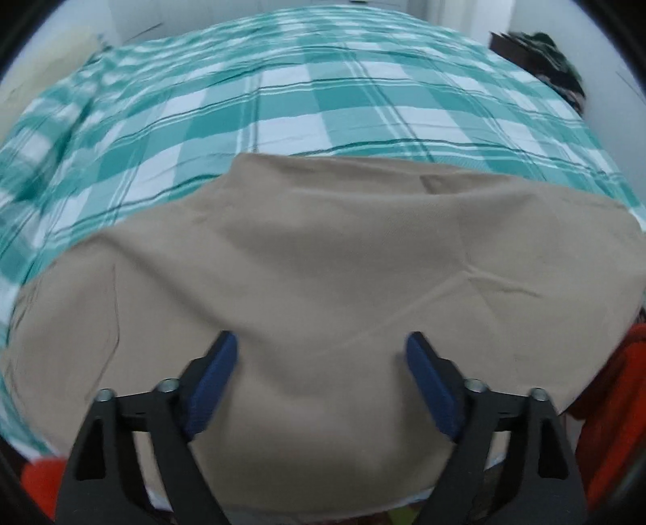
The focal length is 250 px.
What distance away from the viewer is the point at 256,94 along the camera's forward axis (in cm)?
29.2

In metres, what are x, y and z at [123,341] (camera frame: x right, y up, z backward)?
(-0.142, -0.054, -0.133)

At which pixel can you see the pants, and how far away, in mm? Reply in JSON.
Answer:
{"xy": [323, 263], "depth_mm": 160}

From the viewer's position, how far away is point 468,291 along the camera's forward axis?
0.465ft

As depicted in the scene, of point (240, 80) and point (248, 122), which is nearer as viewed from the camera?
point (248, 122)

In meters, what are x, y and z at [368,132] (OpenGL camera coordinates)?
(0.053, 0.147, -0.241)

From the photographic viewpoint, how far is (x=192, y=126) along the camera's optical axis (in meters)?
0.270

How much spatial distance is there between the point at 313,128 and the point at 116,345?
282 millimetres

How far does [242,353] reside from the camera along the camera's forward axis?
0.432ft

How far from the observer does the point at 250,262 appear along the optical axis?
0.162 metres

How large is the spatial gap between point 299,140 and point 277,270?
159 millimetres

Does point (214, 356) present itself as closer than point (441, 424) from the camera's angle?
No

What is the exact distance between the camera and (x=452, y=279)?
150 millimetres

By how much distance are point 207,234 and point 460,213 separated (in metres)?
0.195

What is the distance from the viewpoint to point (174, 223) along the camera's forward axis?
0.586 ft

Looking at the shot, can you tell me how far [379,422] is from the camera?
10.9 centimetres

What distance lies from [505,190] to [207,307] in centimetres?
25.5
